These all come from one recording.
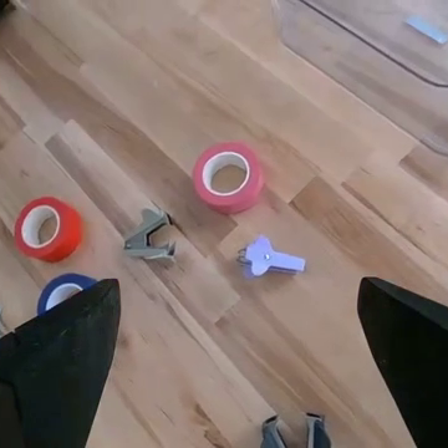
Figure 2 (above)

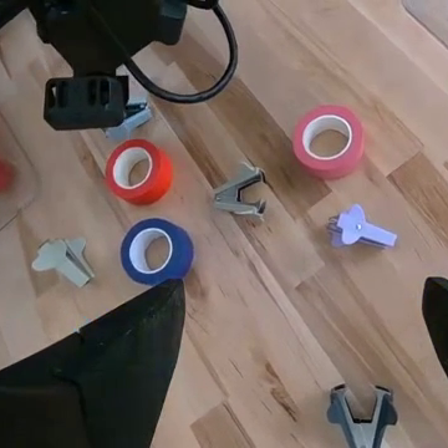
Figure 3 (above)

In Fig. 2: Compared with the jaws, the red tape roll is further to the left in the image.
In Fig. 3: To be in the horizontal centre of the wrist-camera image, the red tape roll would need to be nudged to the right.
